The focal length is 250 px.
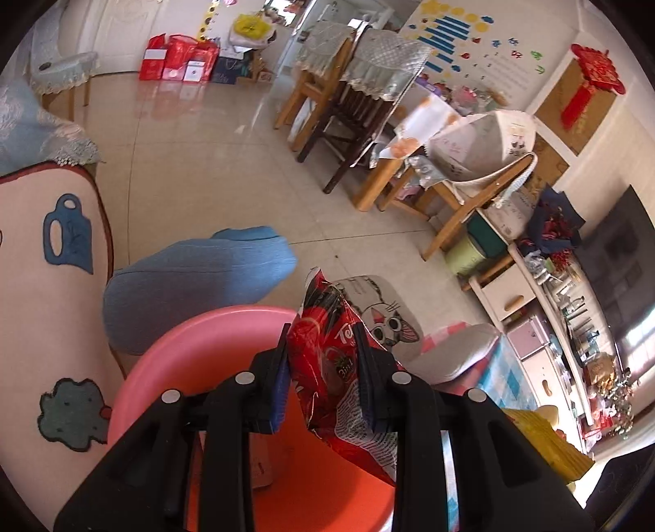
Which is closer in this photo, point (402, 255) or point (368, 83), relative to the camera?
point (368, 83)

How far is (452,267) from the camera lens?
4.929ft

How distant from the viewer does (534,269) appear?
104.1 centimetres

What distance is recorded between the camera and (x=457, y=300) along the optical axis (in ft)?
4.362

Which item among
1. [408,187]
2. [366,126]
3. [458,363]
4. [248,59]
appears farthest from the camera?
[248,59]

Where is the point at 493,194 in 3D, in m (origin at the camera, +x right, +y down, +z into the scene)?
(0.888, -0.377, 1.050)

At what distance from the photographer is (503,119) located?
778 millimetres

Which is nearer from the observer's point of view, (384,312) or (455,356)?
(455,356)

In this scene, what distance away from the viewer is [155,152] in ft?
3.097

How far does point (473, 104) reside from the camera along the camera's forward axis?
94.9 centimetres

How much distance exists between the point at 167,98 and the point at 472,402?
88.92 inches

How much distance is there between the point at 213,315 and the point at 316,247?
888 mm

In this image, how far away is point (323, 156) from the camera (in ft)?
5.445

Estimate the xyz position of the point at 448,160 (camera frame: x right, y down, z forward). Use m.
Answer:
(0.683, -0.584, 1.158)

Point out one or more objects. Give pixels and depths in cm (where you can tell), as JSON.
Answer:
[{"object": "light green bin", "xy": [467, 254], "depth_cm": 140.5}, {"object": "pale tiled floor", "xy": [197, 172], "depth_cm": 99.4}, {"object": "red knot ornament", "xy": [594, 82]}, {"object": "pink bin", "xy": [197, 348], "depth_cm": 16.4}, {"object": "dining table", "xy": [414, 135], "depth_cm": 102.6}]

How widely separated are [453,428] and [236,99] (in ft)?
8.056

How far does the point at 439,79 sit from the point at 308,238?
1.811 meters

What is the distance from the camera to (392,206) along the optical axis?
5.407ft
